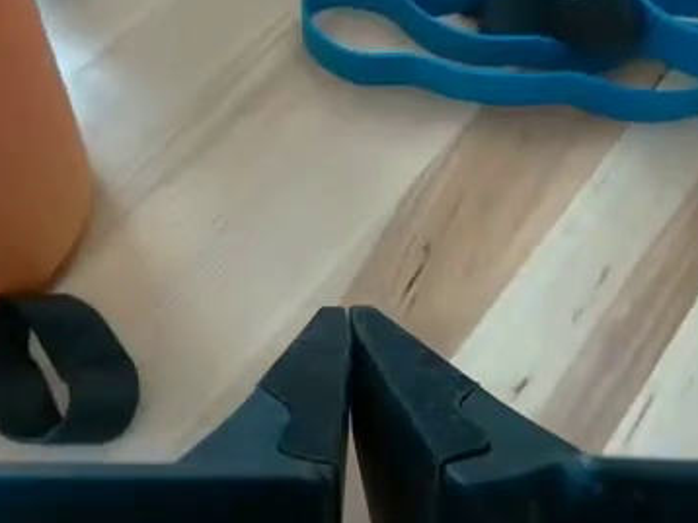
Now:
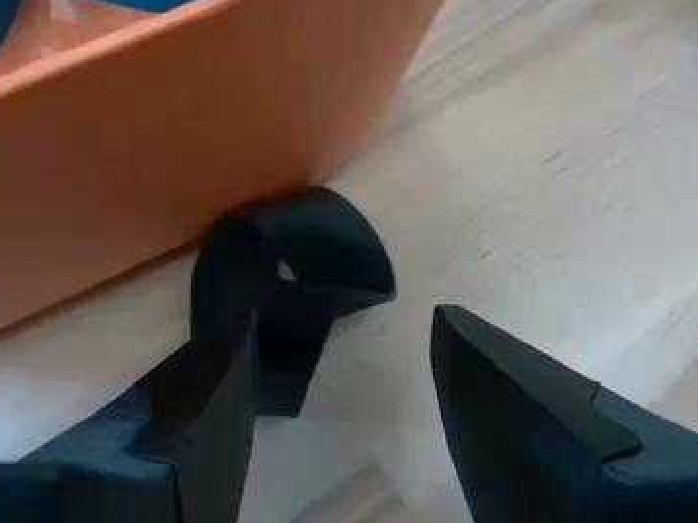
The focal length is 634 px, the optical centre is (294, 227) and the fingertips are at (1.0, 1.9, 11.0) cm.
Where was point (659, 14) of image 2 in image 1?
[285, 100]
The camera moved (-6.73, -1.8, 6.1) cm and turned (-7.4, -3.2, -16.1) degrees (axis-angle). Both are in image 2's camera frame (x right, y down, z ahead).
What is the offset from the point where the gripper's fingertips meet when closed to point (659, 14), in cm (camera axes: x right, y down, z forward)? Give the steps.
Same point in image 1: (285, 100)
Lens distortion: small
Without the rotation = (285, 100) rotated by (7.4, 3.2, 16.1) degrees = (369, 20)
Disparity in x = 369 - 659 = -290 px
Pixels from centre = 369 - 294 = 75 px
Depth = (focal length * move right - pixels from centre * move ahead) / disparity = (634 * (-6.73) - 75 * 6.1) / (-290) = (-4266.82 - 457.5) / (-290) = -4724.32 / (-290) = 16.3 cm
Right of the camera = (x - centre x) * depth / focal length = (659 - 294) * 16.3 / 634 = 9.4 cm
Down from the camera = (y - centre y) * depth / focal length = (14 - 227) * 16.3 / 634 = -5.5 cm
From the fingertips = (right, down, depth) - fingertips = (9.4, -5.5, 16.3) - (1.0, 1.9, 11.0) = (8.4, -7.4, 5.3) cm
If I closed now, would that point be between the fingertips? no
